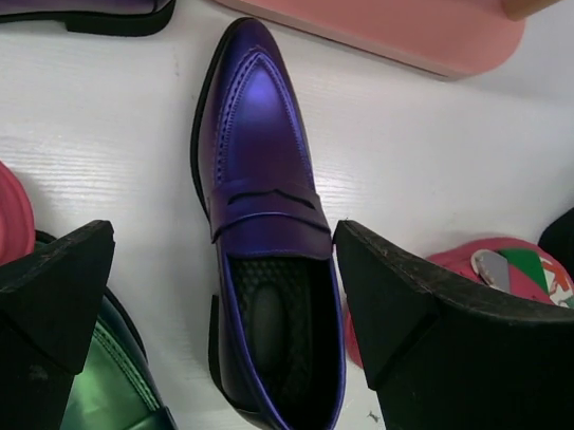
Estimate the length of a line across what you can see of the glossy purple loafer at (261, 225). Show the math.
Physical size ≈ 8.1 cm
Edge pixels: (212, 230), (326, 220)
Size in pixels = √((326 - 212)² + (230 - 220)²) = 114 px
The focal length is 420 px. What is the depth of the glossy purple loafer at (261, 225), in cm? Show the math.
Depth = focal length · physical size / size in pixels = 420 · 8.1 / 114 = 29.8 cm
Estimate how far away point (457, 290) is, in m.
0.080
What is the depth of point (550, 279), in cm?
40.2
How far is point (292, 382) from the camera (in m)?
0.304
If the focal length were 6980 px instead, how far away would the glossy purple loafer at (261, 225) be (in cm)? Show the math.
Depth = focal length · physical size / size in pixels = 6980 · 8.1 / 114 = 495.9 cm
